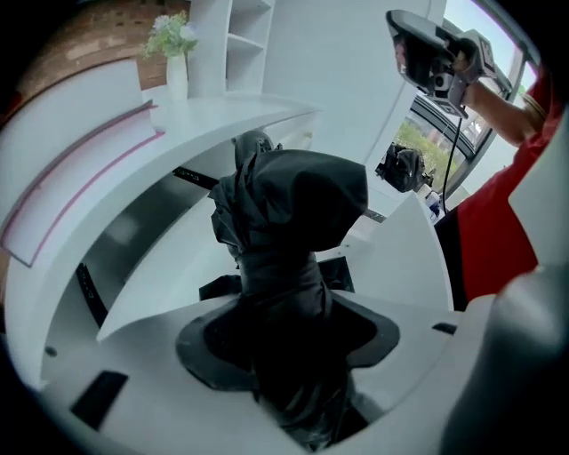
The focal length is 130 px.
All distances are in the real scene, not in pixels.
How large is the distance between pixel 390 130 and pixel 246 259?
1185 millimetres

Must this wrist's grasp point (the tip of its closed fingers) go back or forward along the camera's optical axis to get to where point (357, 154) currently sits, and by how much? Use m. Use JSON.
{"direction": "forward", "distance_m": 0.767}

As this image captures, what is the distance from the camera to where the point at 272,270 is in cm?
8.8

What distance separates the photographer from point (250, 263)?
9.1cm

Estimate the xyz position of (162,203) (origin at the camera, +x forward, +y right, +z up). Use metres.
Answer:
(0.359, -0.418, 0.076)

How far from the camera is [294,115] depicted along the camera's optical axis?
26.6 cm

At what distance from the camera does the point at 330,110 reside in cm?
72.7

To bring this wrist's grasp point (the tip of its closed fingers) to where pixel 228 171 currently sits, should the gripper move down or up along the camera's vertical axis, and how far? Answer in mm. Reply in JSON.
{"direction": "up", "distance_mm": 163}

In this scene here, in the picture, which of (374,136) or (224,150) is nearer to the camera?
(224,150)

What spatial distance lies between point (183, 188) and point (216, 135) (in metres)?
0.29

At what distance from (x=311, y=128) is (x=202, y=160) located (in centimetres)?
38.4

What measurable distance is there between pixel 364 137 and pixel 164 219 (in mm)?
1221

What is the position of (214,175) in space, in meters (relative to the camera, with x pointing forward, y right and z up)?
(0.261, -0.153, 0.110)

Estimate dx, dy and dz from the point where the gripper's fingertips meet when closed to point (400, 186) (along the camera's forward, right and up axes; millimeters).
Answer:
(726, 891, 367)

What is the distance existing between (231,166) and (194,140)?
0.457 feet

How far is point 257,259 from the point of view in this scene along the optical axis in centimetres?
9.1

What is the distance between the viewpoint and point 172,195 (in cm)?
35.3

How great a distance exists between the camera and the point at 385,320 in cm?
5.5

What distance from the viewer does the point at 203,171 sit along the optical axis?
26.4 centimetres

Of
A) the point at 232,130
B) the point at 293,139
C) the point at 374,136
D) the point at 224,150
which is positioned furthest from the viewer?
the point at 374,136

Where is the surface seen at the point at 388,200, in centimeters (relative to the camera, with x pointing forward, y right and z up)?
(105.1, 94.7, 24.0)

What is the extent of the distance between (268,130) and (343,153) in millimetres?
938

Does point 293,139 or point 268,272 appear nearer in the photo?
point 268,272

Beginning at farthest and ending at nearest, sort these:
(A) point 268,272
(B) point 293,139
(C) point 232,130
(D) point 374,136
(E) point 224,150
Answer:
1. (D) point 374,136
2. (B) point 293,139
3. (E) point 224,150
4. (C) point 232,130
5. (A) point 268,272

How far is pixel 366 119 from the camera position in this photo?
0.69 metres

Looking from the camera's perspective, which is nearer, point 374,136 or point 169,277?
point 169,277

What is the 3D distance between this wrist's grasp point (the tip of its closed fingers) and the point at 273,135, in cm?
25.3
